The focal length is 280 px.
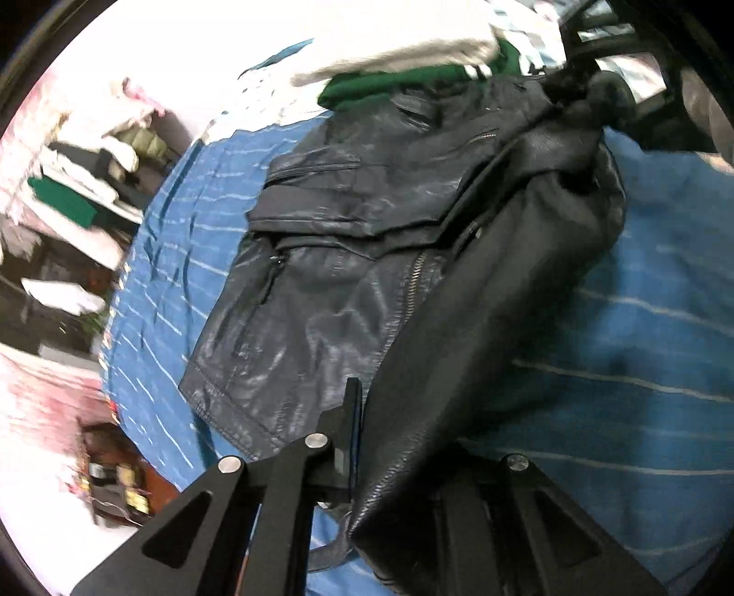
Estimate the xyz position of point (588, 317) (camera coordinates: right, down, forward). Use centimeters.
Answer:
(16.7, 0.9, 16.5)

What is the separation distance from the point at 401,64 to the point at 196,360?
0.492 metres

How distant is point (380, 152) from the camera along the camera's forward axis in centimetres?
28.1

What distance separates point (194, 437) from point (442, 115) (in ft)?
1.638

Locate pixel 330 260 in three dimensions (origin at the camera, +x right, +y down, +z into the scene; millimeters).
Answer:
(-34, -45, 270)

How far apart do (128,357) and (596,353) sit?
0.713m

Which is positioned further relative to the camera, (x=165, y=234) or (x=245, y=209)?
(x=165, y=234)

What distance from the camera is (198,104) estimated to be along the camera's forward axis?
110.4 centimetres

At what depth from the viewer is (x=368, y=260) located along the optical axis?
250 mm

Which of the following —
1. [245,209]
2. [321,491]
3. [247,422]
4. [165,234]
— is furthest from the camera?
[165,234]

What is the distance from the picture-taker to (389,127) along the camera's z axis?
0.295m

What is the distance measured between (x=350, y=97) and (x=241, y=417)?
45.7cm

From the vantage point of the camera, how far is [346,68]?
32.2 centimetres

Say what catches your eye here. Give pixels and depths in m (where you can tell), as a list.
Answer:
- blue bedsheet (642,330)
- green garment (367,86): 0.332 m
- pale cream cloth (412,50)

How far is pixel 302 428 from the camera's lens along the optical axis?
0.711ft

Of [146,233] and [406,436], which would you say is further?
[146,233]

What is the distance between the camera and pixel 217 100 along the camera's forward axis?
3.583ft

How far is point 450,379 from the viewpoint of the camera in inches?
2.55
